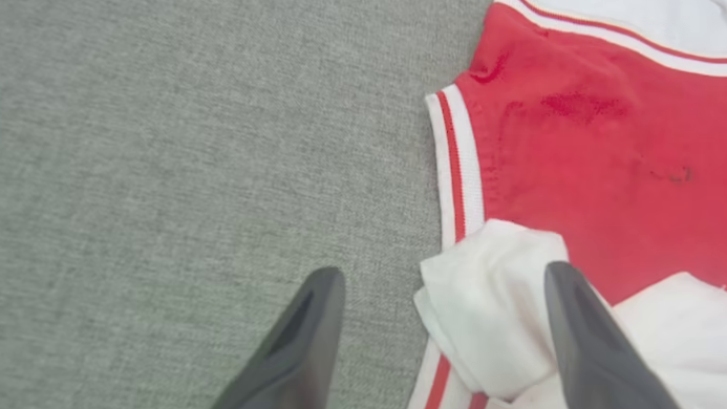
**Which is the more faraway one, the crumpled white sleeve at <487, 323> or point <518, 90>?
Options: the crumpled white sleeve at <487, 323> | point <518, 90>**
point <518, 90>

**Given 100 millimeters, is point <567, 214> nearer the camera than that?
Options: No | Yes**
No

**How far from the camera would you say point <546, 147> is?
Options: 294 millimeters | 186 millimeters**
186 millimeters

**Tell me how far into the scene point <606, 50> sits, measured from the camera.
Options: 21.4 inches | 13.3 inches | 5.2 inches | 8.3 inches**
8.3 inches

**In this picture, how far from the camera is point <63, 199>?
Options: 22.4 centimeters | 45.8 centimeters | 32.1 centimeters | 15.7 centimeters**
15.7 centimeters

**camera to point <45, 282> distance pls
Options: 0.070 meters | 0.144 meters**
0.144 meters

